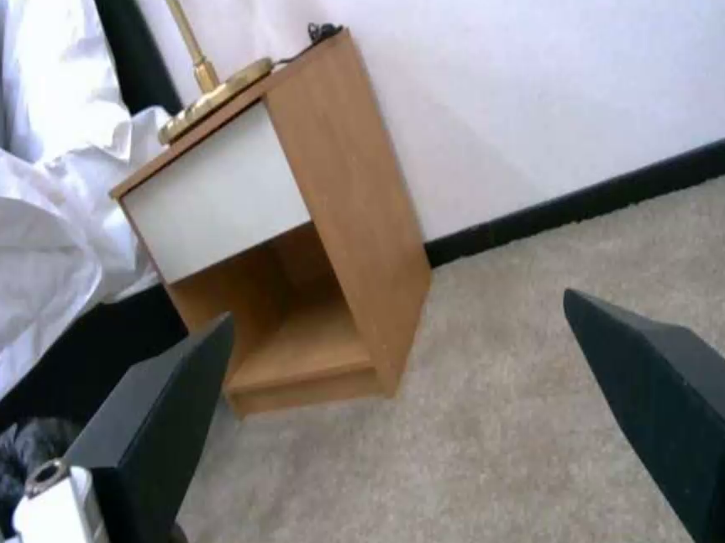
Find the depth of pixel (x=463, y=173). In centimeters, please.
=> 84.3 centimeters.
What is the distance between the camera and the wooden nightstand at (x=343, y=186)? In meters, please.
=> 0.681 meters.
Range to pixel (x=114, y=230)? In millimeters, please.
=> 792 millimeters.
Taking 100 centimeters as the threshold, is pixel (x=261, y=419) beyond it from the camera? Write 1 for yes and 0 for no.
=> 0
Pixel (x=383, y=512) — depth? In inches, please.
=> 21.7 inches.
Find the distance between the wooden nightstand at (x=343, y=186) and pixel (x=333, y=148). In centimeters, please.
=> 5.0 centimeters.
